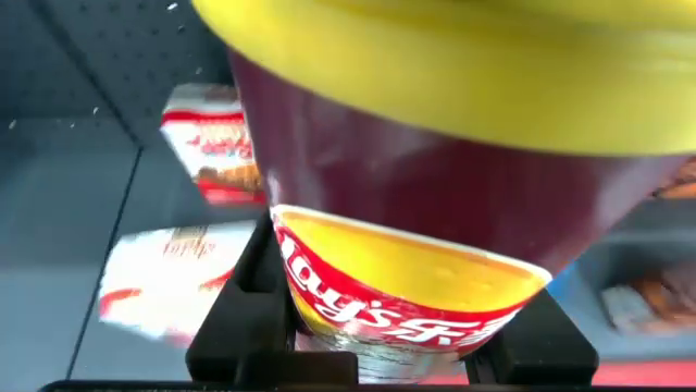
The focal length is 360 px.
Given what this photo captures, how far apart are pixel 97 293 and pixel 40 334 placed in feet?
0.190

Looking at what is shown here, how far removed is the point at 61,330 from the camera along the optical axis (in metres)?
0.354

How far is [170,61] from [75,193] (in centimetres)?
21.0

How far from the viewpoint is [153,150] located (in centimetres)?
47.4

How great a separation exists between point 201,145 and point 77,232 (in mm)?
197

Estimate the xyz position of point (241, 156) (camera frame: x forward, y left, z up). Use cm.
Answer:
(37.0, 10.9, 4.0)

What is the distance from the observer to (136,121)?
1.520ft

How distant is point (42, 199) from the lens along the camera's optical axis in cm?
43.6

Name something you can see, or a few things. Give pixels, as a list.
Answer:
- can (435, 185)

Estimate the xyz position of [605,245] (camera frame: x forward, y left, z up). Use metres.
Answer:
(0.436, -0.320, -0.062)

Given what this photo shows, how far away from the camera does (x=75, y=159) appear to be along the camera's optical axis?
0.463 metres

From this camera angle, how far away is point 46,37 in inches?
15.08

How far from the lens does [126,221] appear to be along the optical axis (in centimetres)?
41.9

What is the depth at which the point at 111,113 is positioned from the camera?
461 millimetres

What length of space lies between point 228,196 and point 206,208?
0.038 m
